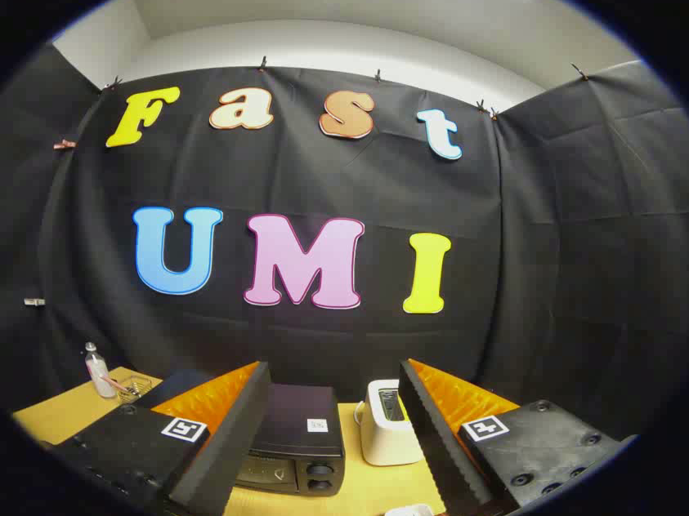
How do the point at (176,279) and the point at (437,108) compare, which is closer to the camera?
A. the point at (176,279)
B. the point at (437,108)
A
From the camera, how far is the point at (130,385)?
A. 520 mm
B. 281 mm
A
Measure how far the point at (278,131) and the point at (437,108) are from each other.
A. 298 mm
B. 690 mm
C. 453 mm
B
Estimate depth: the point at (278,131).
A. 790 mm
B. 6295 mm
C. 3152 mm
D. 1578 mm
A
